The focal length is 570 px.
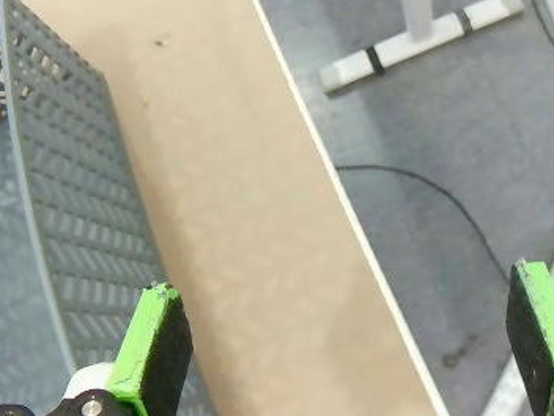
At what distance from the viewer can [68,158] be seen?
0.942ft

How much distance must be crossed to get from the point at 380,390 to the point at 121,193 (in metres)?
0.183

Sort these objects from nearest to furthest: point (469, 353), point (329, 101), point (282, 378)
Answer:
point (282, 378)
point (469, 353)
point (329, 101)

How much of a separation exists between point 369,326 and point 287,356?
0.049 metres

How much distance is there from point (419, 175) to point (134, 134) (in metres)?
0.928

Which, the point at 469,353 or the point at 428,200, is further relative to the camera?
the point at 428,200

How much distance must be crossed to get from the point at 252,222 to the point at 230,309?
2.04 inches

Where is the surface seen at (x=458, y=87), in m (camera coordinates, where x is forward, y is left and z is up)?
(1.220, -0.403, 0.268)

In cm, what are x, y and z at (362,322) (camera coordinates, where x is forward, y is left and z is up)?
(30.5, -4.5, -6.2)

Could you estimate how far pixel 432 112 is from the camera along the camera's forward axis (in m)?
1.227

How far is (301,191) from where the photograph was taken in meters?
0.330

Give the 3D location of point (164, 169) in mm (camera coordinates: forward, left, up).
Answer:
(360, 72, 24)

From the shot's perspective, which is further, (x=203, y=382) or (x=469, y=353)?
(x=469, y=353)

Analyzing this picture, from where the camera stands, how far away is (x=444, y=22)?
1220 millimetres

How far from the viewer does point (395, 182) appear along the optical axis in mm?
1224

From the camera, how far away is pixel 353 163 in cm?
126.0

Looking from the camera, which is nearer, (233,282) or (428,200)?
(233,282)

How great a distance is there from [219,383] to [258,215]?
0.101 meters

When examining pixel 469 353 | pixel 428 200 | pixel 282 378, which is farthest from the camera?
pixel 428 200

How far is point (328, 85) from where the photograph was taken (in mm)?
1301

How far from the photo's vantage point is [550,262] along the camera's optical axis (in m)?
1.088

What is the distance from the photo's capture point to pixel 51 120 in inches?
11.16

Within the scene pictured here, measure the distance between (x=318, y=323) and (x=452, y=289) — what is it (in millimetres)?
905
